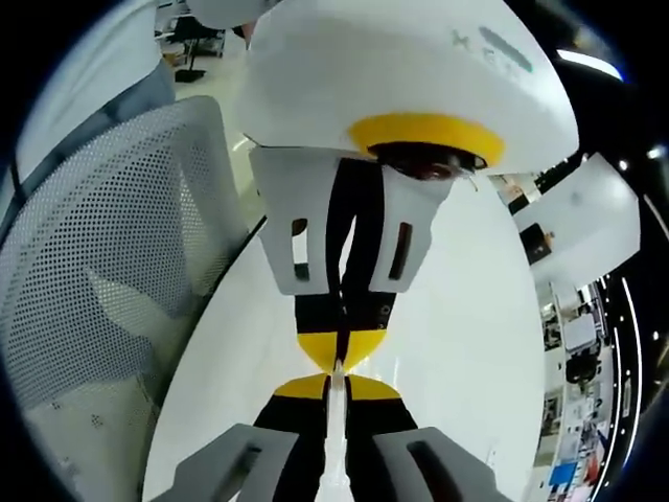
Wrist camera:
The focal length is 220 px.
Input: The spot at (x=170, y=364) closer than the table at (x=459, y=346)?
A. Yes
B. No
Output: A
Input: The spot at (x=255, y=409) closer than the spot at (x=375, y=362)?
A. Yes
B. No
Output: A
Input: The spot at (x=217, y=380) closer than the spot at (x=501, y=209)?
A. Yes
B. No
Output: A
Input: The spot at (x=220, y=192) closer than the spot at (x=413, y=305)?
A. No
B. Yes
Output: B
Input: what is distance between the table at (x=459, y=346) and the spot at (x=217, y=380)
A. 14.4 in
B. 3.5 in
C. 7.1 in
Output: A
Input: Judging from the image, how far is the spot at (x=375, y=362) from the spot at (x=170, y=364)?
A. 9.0 in
B. 13.0 in
Output: A
